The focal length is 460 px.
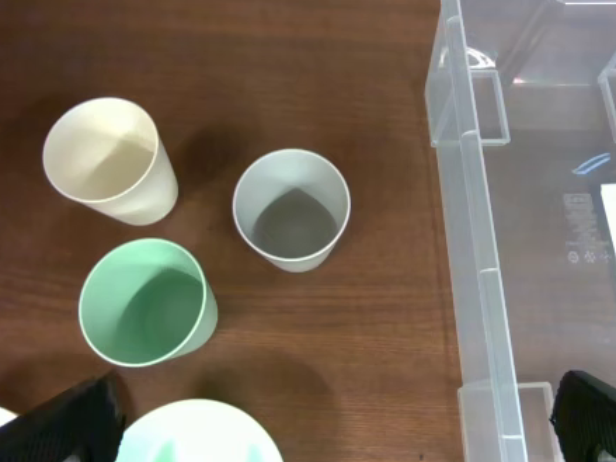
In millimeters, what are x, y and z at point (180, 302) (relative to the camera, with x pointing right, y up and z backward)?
(-98, -56, -362)

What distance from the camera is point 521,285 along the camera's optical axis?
35.9 centimetres

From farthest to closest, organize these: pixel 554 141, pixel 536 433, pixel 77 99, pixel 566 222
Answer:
pixel 77 99 > pixel 554 141 > pixel 566 222 > pixel 536 433

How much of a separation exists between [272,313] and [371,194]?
13.0 centimetres

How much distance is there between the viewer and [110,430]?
9.4 cm

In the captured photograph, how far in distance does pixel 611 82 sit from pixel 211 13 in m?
0.394

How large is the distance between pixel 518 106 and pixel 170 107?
1.050 feet

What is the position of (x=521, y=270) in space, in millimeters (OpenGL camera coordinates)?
(176, -33, -363)

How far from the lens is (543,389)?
33.4 centimetres

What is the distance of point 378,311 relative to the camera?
359 mm

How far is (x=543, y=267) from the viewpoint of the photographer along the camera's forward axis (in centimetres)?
36.3

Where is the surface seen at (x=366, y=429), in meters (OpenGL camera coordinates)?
(0.044, -0.147, -0.332)

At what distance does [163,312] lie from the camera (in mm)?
360

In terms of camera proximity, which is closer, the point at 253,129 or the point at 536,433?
the point at 536,433

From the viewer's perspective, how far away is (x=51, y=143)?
1.051 feet

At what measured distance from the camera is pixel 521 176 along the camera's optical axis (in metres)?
0.389

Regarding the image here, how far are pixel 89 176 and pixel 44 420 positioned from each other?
31.5 cm

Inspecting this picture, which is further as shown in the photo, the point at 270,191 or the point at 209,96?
the point at 209,96

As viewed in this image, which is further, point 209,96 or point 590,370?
point 209,96

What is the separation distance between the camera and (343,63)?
0.433 metres

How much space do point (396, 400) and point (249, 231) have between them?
168 millimetres

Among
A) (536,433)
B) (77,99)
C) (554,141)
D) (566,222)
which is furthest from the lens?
(77,99)
